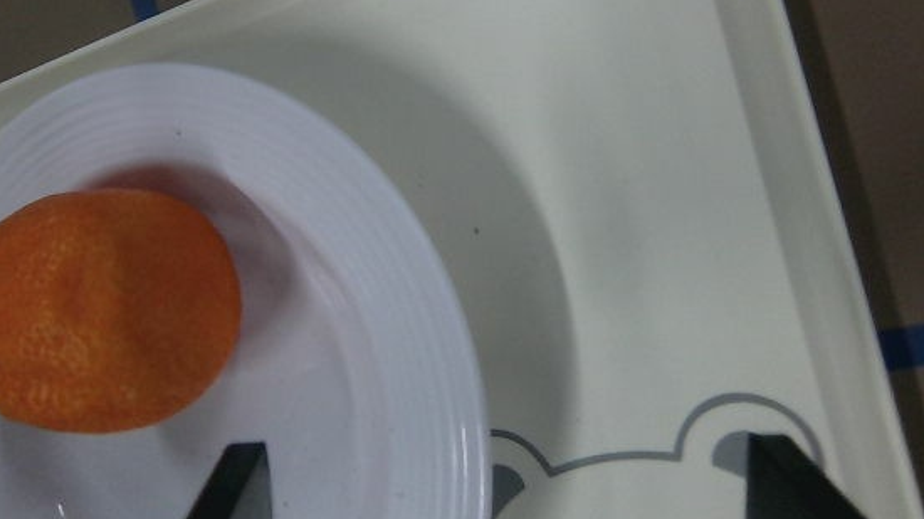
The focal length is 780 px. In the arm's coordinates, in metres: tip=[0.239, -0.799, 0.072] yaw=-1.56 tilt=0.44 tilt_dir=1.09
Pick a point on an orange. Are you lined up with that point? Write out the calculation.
Orange: at (99, 294)
Going straight down, the gripper lands at: (574, 406)
Error right in the image ~ -0.106 m
Error up in the image ~ 0.033 m
Image right, in the arm's axes = (cos(yaw), sin(yaw)) = (cos(-1.56), sin(-1.56)) = (0.011, -1.000)
Image up, in the arm's axes = (-sin(yaw), cos(yaw)) = (1.000, 0.011)
Move = error right * image right + error up * image up = -0.106 * (0.011, -1.000) + 0.033 * (1.000, 0.011) = (0.032, 0.106) m
Goal = tip + move = (0.239, -0.799) + (0.032, 0.106) = (0.271, -0.693) m
Length of the move = sqrt(0.032**2 + 0.106**2) = 0.111 m
Lined up (within 0.02 m)? 0.111 >= 0.02, so no
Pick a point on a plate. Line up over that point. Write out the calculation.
Plate: at (353, 370)
Going straight down, the gripper lands at: (574, 406)
Error right in the image ~ -0.067 m
Error up in the image ~ 0.008 m
Image right, in the arm's axes = (cos(yaw), sin(yaw)) = (cos(-1.56), sin(-1.56)) = (0.011, -1.000)
Image up, in the arm's axes = (-sin(yaw), cos(yaw)) = (1.000, 0.011)
Move = error right * image right + error up * image up = -0.067 * (0.011, -1.000) + 0.008 * (1.000, 0.011) = (0.007, 0.067) m
Goal = tip + move = (0.239, -0.799) + (0.007, 0.067) = (0.246, -0.732) m
Length of the move = sqrt(0.007**2 + 0.067**2) = 0.067 m
Lined up before moving (within 0.02 m)? 0.067 >= 0.02, so no
